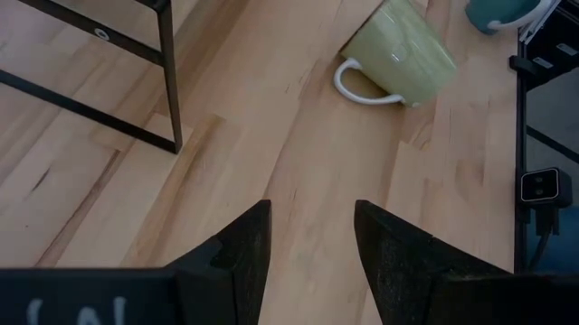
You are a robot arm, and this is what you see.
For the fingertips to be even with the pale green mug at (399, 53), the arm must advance 26.0 cm.
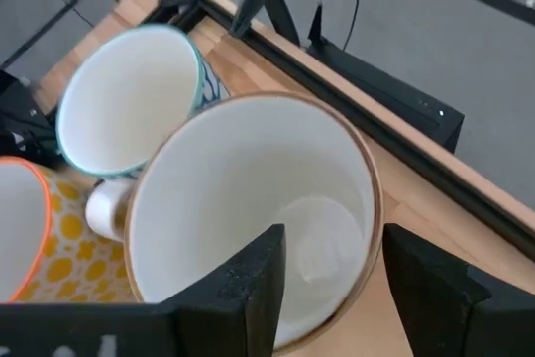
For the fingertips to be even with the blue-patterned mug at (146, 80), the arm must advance 9.0 cm.
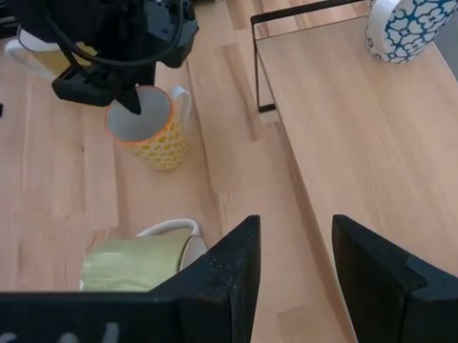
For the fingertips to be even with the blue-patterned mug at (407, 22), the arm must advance 21.7 cm.
